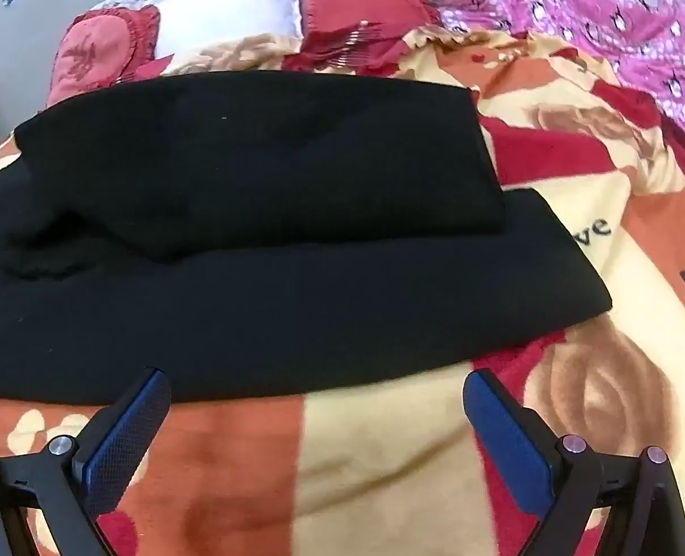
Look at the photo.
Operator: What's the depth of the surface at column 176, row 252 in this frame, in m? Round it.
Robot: 0.20 m.
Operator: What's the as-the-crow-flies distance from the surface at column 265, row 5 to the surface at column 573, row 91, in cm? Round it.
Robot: 60 cm.
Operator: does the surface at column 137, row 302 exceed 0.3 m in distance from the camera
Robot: No.
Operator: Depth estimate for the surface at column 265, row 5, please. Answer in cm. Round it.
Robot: 55 cm.
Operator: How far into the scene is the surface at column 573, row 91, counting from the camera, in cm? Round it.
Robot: 40 cm.
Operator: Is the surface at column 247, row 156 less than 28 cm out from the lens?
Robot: Yes.
